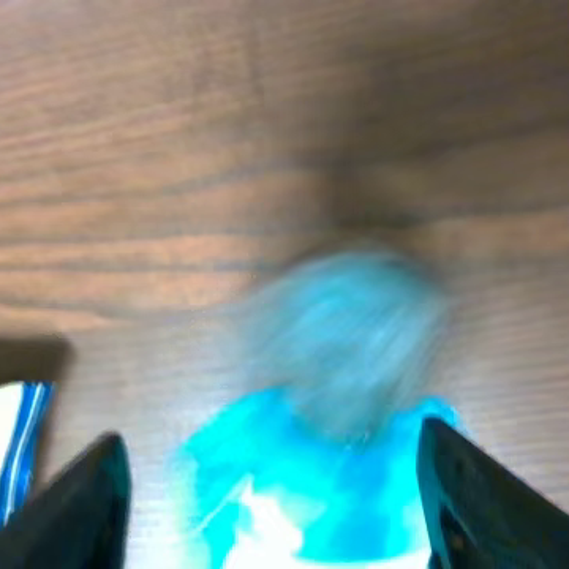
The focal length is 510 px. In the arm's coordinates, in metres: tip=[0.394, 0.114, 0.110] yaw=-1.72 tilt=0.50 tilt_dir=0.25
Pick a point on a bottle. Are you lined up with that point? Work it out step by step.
Bottle: at (327, 402)
Where the gripper would land: (319, 377)
Gap right in the image: about 0.003 m
Gap up in the image: about -0.010 m
Image right, in the arm's axes = (cos(yaw), sin(yaw)) = (cos(-1.72), sin(-1.72)) = (-0.149, -0.989)
Image up, in the arm's axes = (-sin(yaw), cos(yaw)) = (0.989, -0.149)
Move = gap right * image right + gap up * image up = 0.003 * (-0.149, -0.989) + (-0.010) * (0.989, -0.149) = (-0.010, -0.001) m
Goal = tip + move = (0.394, 0.114) + (-0.010, -0.001) = (0.384, 0.113) m
Distance to move = sqrt((-0.010)^2 + (-0.001)^2) = 0.010 m
Lined up (within 0.02 m)? 0.010 < 0.02, so yes
